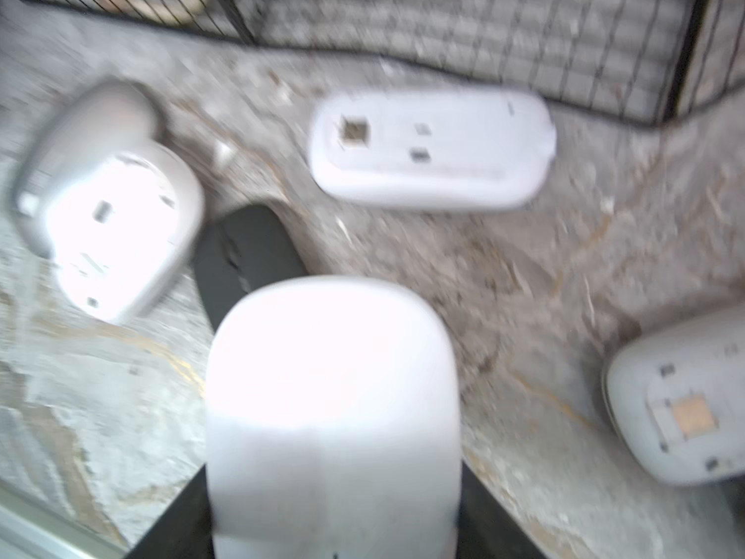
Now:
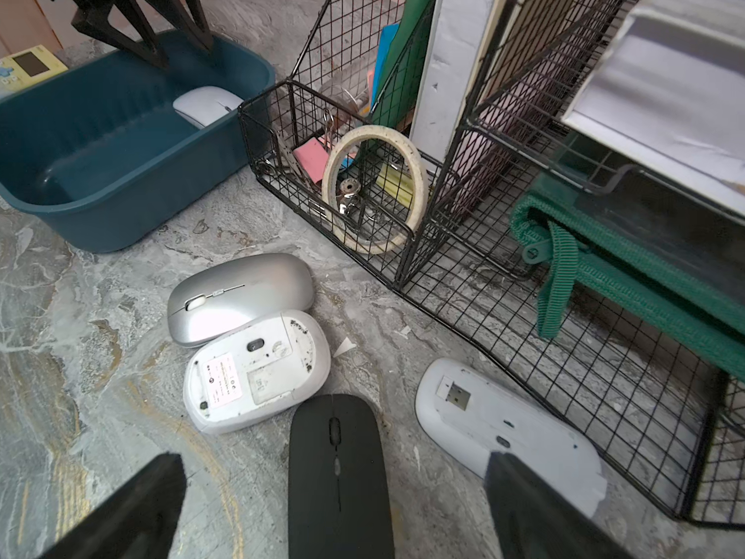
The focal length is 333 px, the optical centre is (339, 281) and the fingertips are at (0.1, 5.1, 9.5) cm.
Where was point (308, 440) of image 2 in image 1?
[211, 274]
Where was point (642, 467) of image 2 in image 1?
[610, 87]
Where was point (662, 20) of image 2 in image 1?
out of view
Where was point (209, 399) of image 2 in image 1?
[92, 292]
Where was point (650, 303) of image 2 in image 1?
out of view
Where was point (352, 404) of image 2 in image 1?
[248, 215]
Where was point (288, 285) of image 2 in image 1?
[119, 120]
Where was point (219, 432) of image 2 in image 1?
[134, 315]
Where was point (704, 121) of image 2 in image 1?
out of view
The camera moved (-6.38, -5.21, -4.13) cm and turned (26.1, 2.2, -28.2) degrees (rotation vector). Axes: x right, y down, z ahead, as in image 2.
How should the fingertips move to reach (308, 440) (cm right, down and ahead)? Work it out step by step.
In image 1: (211, 274)
Lens distortion: small
With the camera's turn undone = (211, 274) rotated by (-26.1, -2.2, 28.2) degrees = (171, 359)
Disparity in x = 171 - 308 = -137 px
Pixels from centre = 171 - 339 = -168 px
Depth = (focal length × move right - pixels from centre × move ahead) / disparity = (333 × (-6.38) - (-168) × (-4.13)) / (-137) = (-2124.54 - 693.84) / (-137) = -2818.38 / (-137) = 20.6 cm
Right of the camera ≈ -1.9 cm
Down from the camera ≈ 9.1 cm
Offset = (right, down, depth) - fingertips = (-1.9, 9.1, 20.6) - (0.1, 5.1, 9.5) = (-2.0, 4.0, 11.1) cm
Would the fingertips close on that exact spot? no
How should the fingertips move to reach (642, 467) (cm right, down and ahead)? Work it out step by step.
In image 1: (610, 87)
Lens distortion: small, but non-square pixels can throw off triangulation
Depth ≈ 21.8 cm
Right of the camera ≈ 20.0 cm
Down from the camera ≈ 11.4 cm
Offset = (right, down, depth) - fingertips = (20.0, 11.4, 21.8) - (0.1, 5.1, 9.5) = (19.9, 6.3, 12.3) cm
Would the fingertips close on that exact spot? no
